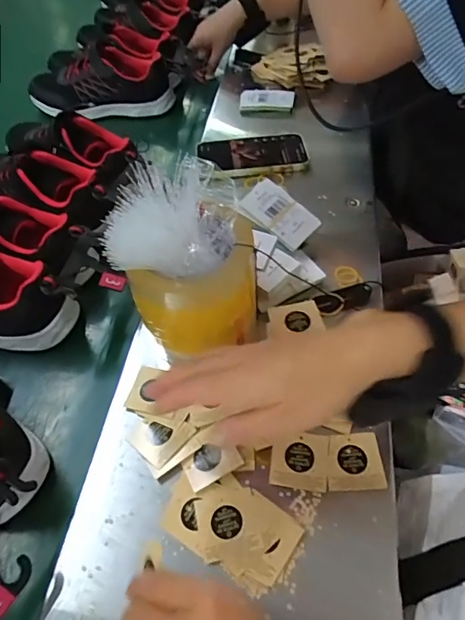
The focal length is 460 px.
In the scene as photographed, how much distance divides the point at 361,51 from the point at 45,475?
0.49 metres

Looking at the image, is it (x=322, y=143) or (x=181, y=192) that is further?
(x=322, y=143)

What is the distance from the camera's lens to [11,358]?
486 mm

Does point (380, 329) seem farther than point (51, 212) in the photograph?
No

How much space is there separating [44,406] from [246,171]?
0.37 metres

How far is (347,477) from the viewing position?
1.170ft

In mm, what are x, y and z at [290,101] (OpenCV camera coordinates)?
(89, -323, 717)

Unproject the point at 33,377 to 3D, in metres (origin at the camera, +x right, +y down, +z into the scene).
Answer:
(-0.205, 0.070, 0.477)

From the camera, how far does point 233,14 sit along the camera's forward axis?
0.79m

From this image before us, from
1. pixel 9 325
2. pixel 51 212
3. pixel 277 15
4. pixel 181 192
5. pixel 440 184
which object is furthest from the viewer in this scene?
pixel 277 15

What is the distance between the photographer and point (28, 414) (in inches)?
17.41

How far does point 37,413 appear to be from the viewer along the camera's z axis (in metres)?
0.44

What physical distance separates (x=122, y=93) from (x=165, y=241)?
1.721ft

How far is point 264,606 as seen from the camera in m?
0.31

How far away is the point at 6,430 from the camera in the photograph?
370 mm

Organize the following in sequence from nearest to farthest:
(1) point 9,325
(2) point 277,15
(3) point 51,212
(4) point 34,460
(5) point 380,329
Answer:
(5) point 380,329 → (4) point 34,460 → (1) point 9,325 → (3) point 51,212 → (2) point 277,15

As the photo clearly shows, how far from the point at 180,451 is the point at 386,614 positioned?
181mm

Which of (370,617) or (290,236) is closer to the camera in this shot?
(370,617)

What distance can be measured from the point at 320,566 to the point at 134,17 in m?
0.95

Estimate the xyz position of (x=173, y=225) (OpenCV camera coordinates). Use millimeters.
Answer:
(-44, -63, 343)

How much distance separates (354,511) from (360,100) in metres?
0.61

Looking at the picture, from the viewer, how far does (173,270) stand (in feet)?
1.15

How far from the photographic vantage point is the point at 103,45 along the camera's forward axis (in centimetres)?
75.9
